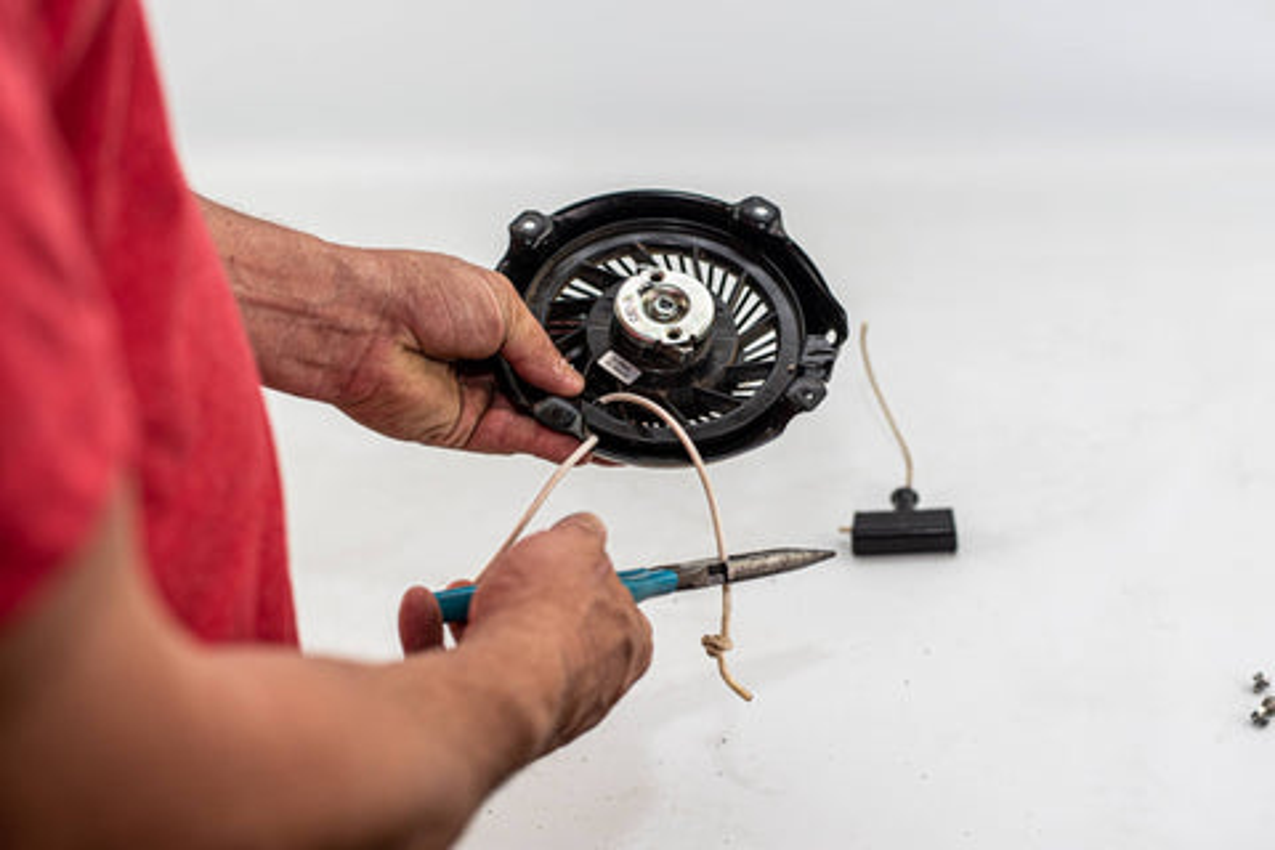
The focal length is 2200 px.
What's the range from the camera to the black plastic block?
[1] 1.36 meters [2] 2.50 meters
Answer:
1
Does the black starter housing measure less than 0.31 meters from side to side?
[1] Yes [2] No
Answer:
1
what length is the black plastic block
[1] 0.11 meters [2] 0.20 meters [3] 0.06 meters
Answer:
3
